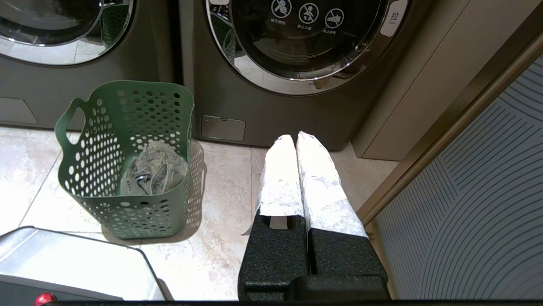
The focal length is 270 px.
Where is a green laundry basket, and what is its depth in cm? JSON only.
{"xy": [138, 111], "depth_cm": 86.7}
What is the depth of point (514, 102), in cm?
47.3
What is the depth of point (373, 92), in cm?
93.9
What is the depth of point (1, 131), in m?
0.957
